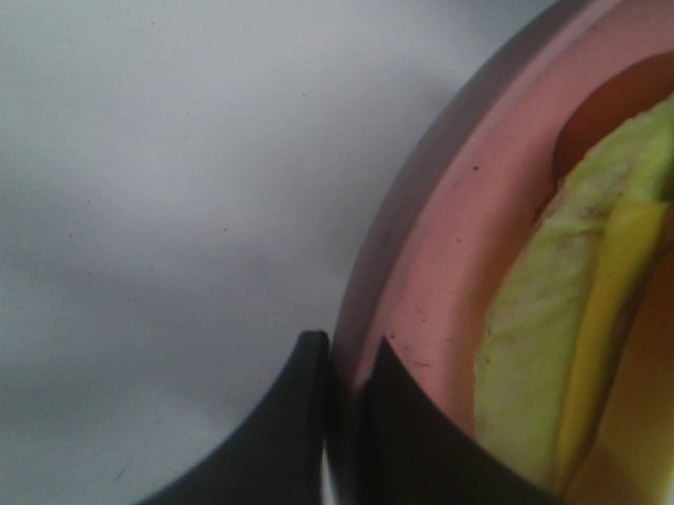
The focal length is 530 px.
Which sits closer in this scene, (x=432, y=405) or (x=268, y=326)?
(x=432, y=405)

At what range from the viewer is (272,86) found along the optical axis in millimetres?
216

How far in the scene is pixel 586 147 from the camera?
126 mm

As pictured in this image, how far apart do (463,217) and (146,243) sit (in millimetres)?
137

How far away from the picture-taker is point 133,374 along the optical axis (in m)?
0.228

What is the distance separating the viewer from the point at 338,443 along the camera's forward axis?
0.323ft

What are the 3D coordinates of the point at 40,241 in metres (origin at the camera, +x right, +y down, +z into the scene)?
(-0.108, 0.004, 0.193)

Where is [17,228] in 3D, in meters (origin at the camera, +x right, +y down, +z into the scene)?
(-0.113, -0.001, 0.188)

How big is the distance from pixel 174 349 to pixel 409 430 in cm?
17.8

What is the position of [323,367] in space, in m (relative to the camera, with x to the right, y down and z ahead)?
(-0.002, 0.025, 0.098)

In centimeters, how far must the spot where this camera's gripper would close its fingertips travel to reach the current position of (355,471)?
2.7

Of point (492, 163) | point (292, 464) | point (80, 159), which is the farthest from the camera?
point (80, 159)

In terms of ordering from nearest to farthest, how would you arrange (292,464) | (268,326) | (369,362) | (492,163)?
(292,464)
(369,362)
(492,163)
(268,326)

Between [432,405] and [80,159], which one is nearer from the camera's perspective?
[432,405]

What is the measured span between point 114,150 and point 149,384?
0.342 feet

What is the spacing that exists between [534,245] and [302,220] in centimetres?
13.1

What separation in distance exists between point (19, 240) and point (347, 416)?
151 millimetres

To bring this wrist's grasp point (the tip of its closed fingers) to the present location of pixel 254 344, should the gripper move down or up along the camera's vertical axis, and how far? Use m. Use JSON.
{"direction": "down", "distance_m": 0.023}

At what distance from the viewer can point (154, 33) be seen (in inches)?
7.45

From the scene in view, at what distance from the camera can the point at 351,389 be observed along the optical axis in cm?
9.6

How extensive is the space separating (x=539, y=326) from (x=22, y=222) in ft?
0.570

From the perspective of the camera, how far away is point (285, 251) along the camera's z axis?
244mm

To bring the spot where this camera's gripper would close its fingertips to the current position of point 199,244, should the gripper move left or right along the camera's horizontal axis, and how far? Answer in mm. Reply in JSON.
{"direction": "left", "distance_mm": 58}

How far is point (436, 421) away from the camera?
80 millimetres

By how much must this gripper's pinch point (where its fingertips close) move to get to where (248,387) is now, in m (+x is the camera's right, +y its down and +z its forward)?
(-0.044, 0.046, 0.139)

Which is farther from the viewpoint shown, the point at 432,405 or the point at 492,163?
the point at 492,163

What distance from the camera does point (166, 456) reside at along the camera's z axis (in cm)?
25.0
